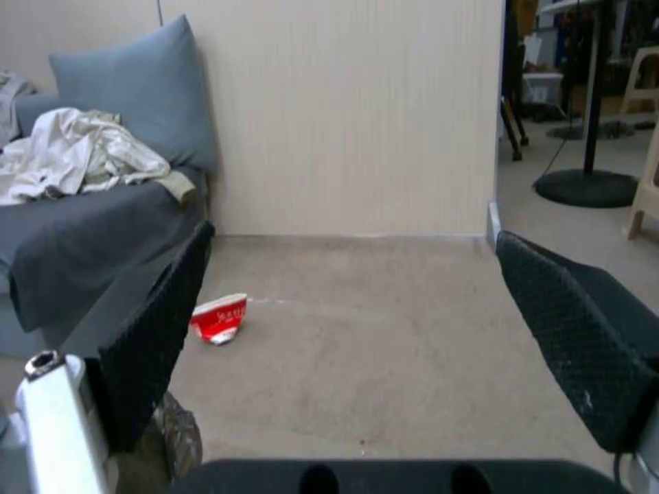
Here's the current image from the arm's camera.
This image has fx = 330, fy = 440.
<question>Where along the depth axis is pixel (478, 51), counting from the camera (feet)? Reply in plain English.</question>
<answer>In this image, the depth of pixel (478, 51) is roughly 3.6 feet.</answer>
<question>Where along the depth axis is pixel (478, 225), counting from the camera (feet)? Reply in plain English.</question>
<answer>In this image, the depth of pixel (478, 225) is roughly 4.1 feet.</answer>
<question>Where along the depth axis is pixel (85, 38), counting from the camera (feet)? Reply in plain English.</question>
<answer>In this image, the depth of pixel (85, 38) is roughly 4.8 feet.</answer>
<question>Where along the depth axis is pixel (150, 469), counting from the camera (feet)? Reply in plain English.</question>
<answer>In this image, the depth of pixel (150, 469) is roughly 1.2 feet.</answer>
